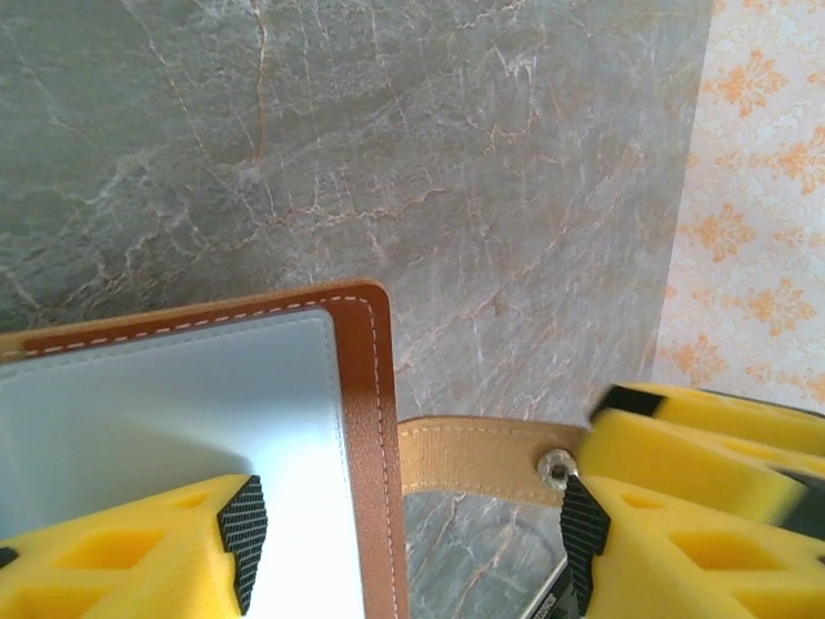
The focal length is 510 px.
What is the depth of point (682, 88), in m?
0.413
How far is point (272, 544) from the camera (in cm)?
9.9
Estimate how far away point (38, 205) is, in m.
0.088
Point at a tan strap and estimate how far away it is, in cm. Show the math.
Location: (487, 457)
Opposite edges: (487, 494), (493, 418)
Span in pixels = √((493 - 487)² + (494 - 418)²) = 76 px
Real span ≈ 1.9 cm
Depth = focal length × real span / span in pixels = 510 × 1.9 / 76 = 12.8 cm
